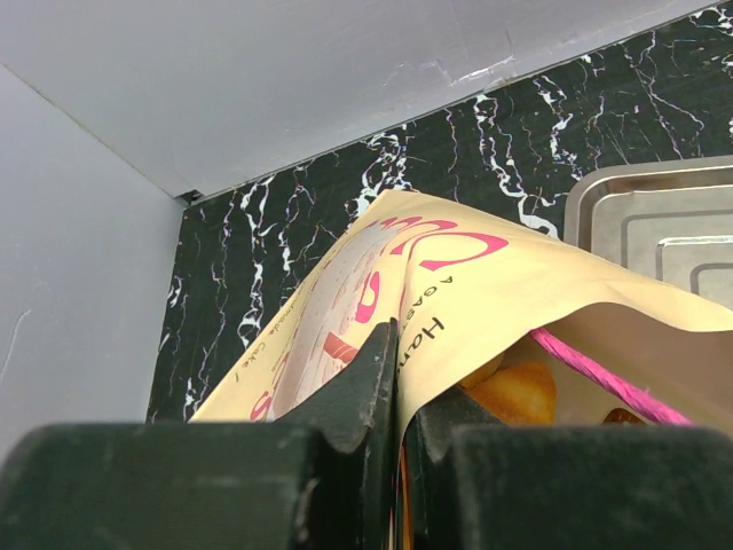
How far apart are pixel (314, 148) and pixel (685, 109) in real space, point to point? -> The segment joining pixel (314, 148) and pixel (685, 109) has a length of 36.9 cm.
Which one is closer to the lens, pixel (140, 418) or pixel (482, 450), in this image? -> In the comparison between pixel (140, 418) and pixel (482, 450), the closer to the camera is pixel (482, 450).
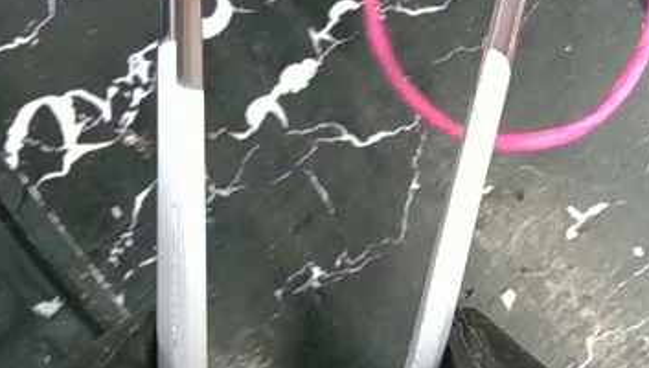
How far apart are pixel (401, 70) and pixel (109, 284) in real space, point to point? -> The segment joining pixel (401, 70) and pixel (109, 284) has a length of 11.5 cm.
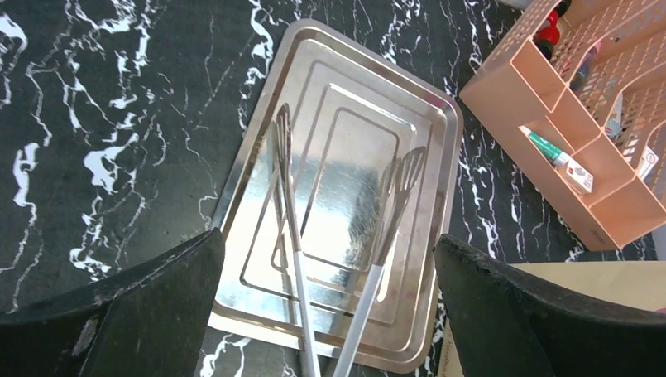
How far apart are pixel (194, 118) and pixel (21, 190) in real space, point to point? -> The segment joining pixel (194, 118) and pixel (21, 190) has a length of 14.7 cm.
